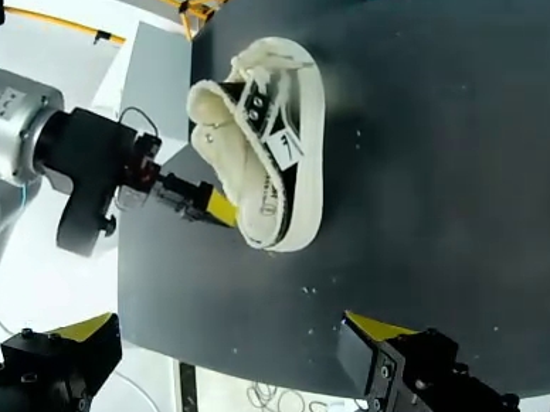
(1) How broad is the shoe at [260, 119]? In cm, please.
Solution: 13.4 centimetres
